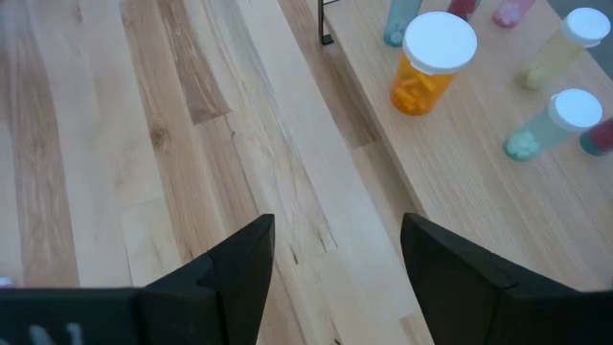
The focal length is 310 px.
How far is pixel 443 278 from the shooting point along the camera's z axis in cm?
7.6

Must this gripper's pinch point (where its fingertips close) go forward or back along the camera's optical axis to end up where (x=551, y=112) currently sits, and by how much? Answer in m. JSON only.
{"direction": "forward", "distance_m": 0.080}

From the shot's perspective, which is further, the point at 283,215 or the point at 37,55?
the point at 37,55

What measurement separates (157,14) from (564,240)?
45.2cm

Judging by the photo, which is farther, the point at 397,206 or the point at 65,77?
the point at 65,77

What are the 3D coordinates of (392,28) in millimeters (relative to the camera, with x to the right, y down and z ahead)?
(71, -126, 265)

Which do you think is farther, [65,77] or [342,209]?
[65,77]

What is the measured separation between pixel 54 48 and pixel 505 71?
472 millimetres

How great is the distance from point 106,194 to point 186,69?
0.15 metres

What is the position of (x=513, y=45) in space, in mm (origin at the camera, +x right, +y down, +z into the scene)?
(182, -115, 273)

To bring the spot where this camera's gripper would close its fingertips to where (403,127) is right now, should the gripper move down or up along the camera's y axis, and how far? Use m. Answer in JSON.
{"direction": "up", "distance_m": 0.056}

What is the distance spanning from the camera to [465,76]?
0.27 meters

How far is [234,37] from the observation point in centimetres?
34.5

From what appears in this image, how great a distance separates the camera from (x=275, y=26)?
347mm

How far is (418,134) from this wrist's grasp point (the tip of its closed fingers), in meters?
0.17

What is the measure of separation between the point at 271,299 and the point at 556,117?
23.9cm

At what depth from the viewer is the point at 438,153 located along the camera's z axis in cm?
24.3

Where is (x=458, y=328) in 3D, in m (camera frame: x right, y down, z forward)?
(0.034, 0.036, 0.071)

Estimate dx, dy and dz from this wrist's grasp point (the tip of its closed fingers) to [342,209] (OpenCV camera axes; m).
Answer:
(0.018, 0.013, 0.169)

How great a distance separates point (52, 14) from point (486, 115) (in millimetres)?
487

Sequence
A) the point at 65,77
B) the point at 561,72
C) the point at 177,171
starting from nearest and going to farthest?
the point at 561,72 → the point at 177,171 → the point at 65,77

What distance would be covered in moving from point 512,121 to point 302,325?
23.7 centimetres

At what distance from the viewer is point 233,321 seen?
6.7cm

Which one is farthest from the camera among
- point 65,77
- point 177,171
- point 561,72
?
point 65,77

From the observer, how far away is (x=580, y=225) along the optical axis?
0.22 meters

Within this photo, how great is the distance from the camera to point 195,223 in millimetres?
278

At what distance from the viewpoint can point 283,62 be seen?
1.087 feet
